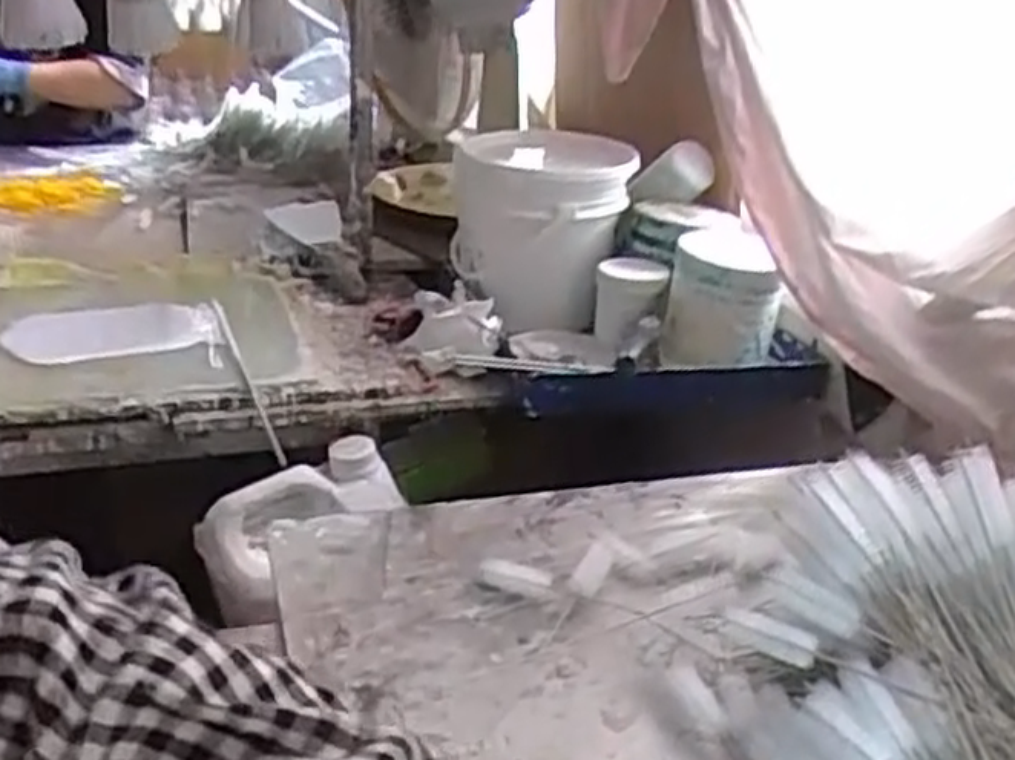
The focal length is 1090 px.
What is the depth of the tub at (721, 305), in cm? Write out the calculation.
Edge pixels: (721, 227), (721, 367)
Physical span: about 14.1 cm
Span in the image = 367 - 227 = 140 px
Depth = focal length * physical span / span in the image = 1090 * 14.1 / 140 = 109.8 cm
